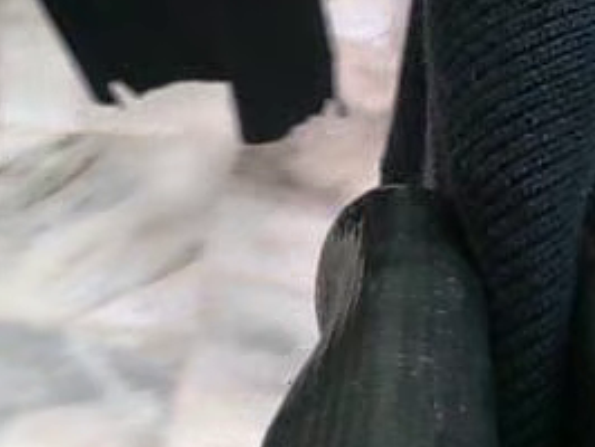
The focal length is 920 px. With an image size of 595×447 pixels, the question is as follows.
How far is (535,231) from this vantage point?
70 millimetres

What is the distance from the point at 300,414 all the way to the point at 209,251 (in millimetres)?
1054

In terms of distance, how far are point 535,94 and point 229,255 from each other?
1042mm

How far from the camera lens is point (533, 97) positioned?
0.070 m

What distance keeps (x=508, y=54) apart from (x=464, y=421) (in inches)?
1.14

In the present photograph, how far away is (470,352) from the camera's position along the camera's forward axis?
64 mm

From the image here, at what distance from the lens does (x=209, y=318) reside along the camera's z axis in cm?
105.3

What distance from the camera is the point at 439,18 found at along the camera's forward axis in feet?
0.246

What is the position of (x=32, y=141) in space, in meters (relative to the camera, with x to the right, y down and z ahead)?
(-0.340, -0.109, 1.251)

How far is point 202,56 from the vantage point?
891 mm

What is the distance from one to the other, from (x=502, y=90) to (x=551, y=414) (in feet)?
0.084

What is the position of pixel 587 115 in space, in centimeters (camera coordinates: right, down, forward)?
(2.3, -0.9, 7.0)

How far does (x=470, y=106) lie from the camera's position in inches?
2.84

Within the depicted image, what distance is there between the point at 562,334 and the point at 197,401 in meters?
0.946

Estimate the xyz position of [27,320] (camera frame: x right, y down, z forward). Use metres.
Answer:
(-0.292, 0.105, 1.071)

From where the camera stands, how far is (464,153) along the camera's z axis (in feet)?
0.239

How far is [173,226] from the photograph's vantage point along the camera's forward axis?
1140 millimetres

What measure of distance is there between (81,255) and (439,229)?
108.1cm
